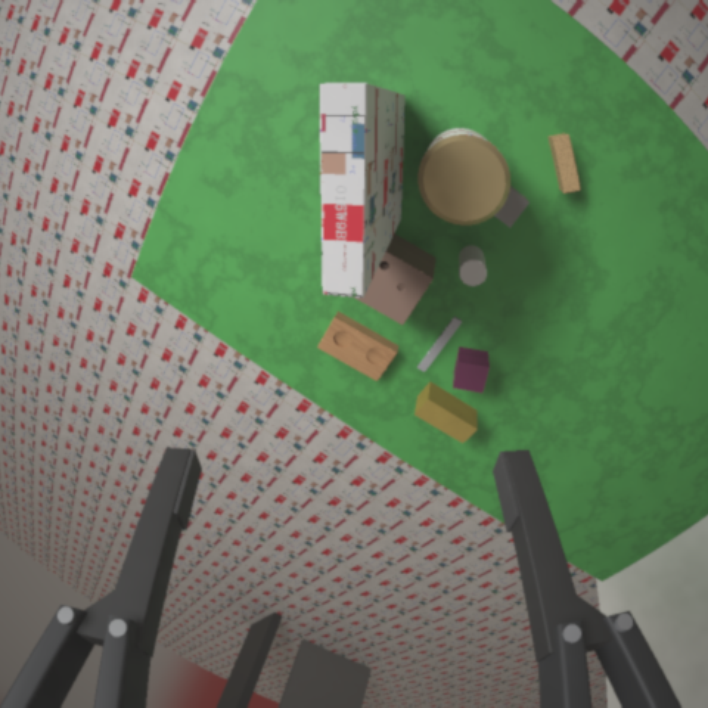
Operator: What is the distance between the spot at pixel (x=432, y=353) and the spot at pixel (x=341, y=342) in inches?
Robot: About 4.1 inches.
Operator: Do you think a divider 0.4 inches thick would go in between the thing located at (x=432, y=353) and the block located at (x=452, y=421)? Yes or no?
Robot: Yes.
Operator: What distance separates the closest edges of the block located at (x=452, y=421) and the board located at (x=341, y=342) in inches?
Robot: About 2.1 inches.
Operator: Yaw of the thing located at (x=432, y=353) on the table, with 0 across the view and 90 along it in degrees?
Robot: About 62°.
